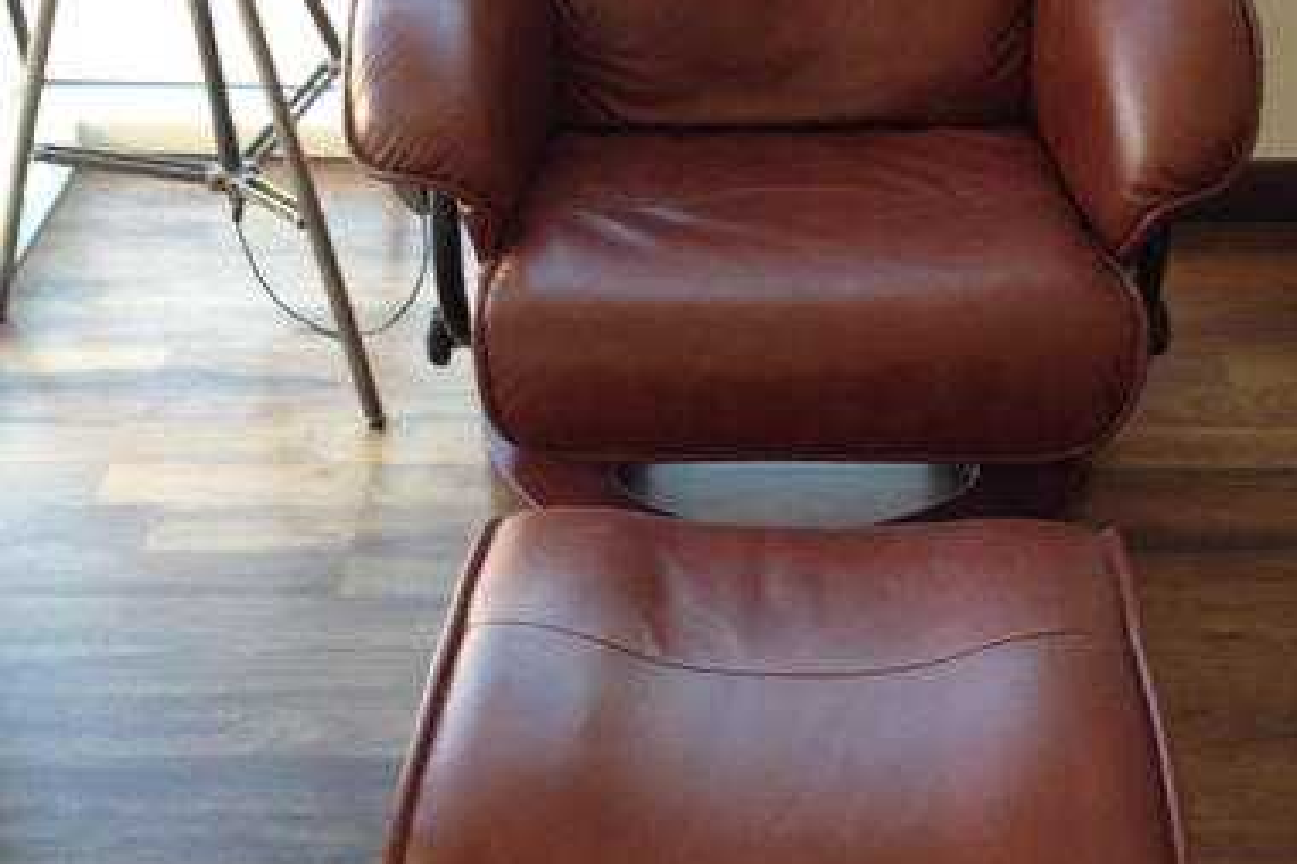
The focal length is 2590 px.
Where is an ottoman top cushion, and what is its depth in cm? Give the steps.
Pixel: (793, 790)
Opposite edges: (404, 783), (1175, 804)
Size in pixels = √((1175 - 404)² + (804 - 783)²) = 771 px
Actual size ≈ 54.6 cm
Distance = focal length · actual size / size in pixels = 2590 · 54.6 / 771 = 183.4 cm
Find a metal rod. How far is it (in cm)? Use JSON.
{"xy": [264, 56], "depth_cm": 249.7}
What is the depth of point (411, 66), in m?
2.22
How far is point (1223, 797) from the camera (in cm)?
224.5
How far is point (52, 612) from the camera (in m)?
2.42
